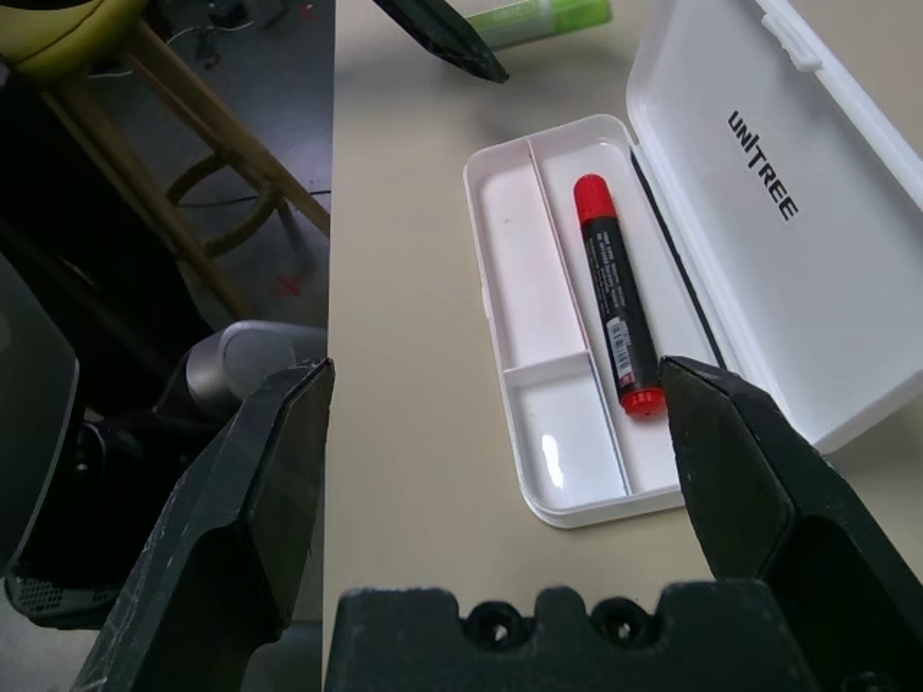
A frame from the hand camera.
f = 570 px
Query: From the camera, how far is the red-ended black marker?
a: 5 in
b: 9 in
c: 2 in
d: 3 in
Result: b
